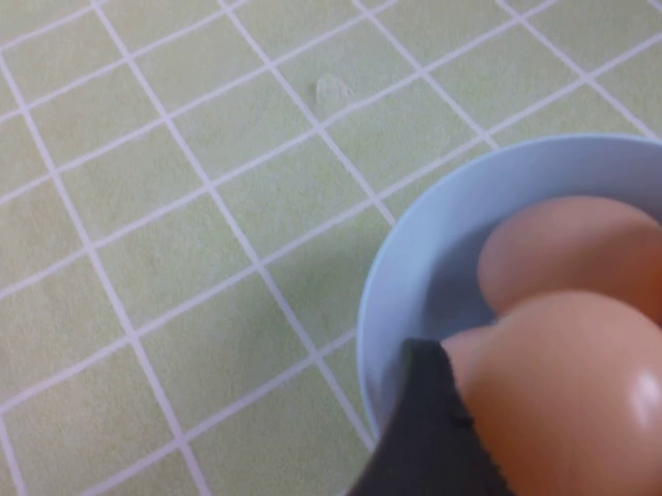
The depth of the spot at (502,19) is 0.293 meters.
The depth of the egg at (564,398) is 0.124 meters.
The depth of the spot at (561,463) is 0.121 meters.
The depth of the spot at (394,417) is 0.086 meters.
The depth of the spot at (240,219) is 0.252 meters.
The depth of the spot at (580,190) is 0.185 meters.
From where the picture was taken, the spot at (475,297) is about 0.205 meters away.
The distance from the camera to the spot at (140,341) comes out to 0.229 meters.
